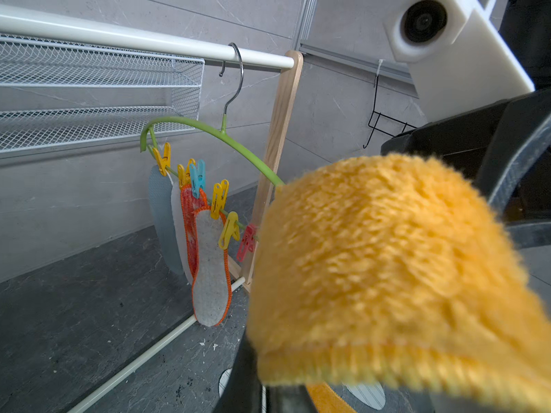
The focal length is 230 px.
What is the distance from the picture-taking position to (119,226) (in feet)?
1.898

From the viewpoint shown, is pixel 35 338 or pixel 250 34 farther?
pixel 250 34

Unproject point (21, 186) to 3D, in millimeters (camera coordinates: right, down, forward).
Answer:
(-464, -34, 400)

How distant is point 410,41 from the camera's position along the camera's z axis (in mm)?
124

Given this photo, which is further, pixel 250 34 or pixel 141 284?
pixel 250 34

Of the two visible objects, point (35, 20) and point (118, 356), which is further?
point (118, 356)

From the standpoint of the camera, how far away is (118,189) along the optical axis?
53.7cm

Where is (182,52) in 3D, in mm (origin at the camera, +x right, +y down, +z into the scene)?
(-82, -126, 194)

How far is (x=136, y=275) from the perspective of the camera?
1.660ft

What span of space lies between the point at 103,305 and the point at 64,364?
0.097m

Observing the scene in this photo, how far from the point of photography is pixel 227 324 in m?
0.476

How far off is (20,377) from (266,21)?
2.784 ft

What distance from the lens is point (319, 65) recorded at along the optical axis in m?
0.724

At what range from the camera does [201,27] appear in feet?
1.640

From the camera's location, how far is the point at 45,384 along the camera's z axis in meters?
0.341

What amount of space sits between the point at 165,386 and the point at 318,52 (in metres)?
0.835

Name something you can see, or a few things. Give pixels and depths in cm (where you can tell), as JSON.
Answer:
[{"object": "green hanger", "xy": [222, 137]}, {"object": "rail", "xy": [114, 33], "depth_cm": 15.2}]

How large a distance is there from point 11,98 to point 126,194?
258 millimetres
